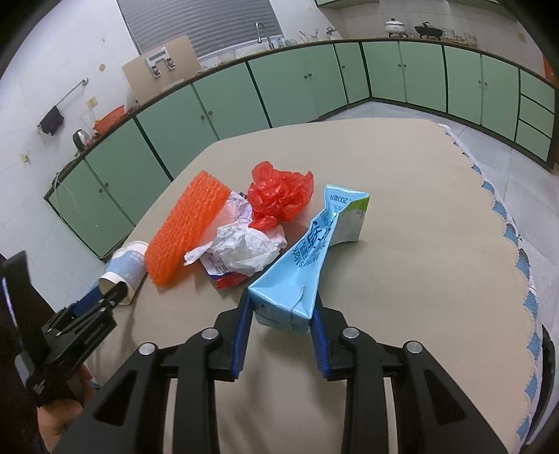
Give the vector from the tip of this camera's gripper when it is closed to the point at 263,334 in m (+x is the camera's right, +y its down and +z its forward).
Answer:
(-0.013, 0.038, 0.023)

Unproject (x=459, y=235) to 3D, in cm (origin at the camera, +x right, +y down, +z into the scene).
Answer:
(16.6, -0.2, 14.6)

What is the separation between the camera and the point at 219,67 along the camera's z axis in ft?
3.62

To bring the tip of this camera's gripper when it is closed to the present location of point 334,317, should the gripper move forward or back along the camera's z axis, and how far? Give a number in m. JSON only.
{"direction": "back", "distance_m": 0.038}

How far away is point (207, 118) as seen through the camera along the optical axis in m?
1.28

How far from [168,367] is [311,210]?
0.20 m

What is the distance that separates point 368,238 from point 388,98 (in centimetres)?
245.3

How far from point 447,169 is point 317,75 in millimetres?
1861

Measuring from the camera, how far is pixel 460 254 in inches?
5.34

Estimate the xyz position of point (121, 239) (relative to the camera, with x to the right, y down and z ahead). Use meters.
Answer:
(-1.223, 0.011, 1.337)

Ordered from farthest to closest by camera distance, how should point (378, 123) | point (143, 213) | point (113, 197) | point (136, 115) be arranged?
point (143, 213) → point (113, 197) → point (136, 115) → point (378, 123)

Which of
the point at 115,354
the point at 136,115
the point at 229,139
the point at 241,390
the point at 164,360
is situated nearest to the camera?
the point at 164,360

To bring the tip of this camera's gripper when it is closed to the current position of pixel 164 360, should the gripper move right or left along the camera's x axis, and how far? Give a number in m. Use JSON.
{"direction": "left", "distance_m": 0.045}

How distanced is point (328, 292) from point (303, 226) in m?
0.08

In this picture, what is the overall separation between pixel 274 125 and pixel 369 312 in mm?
1749

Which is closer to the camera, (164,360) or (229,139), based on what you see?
(164,360)

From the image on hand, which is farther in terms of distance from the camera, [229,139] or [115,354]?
[229,139]

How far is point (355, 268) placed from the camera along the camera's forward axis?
0.549 ft

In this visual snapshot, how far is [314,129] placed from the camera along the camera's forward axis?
38.0 cm

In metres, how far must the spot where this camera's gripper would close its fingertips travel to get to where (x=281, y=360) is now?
0.05

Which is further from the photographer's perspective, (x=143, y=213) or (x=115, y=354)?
(x=143, y=213)

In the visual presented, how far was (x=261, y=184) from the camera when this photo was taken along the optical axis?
0.615 ft

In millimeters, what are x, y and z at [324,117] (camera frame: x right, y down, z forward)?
(431, -1145, 1790)

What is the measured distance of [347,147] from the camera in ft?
0.97

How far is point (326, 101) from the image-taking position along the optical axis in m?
1.69

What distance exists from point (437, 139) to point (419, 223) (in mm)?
202

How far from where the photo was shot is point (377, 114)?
5.364 feet
